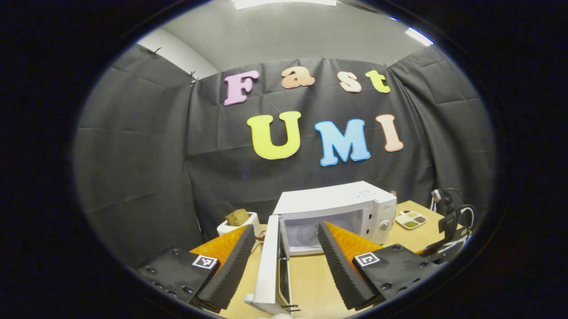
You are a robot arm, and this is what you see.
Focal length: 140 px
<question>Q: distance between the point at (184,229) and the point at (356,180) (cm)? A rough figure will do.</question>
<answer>121</answer>
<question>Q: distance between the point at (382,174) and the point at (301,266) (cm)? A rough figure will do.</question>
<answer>83</answer>
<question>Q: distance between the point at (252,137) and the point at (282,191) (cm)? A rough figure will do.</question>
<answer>44</answer>
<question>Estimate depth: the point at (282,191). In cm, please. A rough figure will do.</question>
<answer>87</answer>
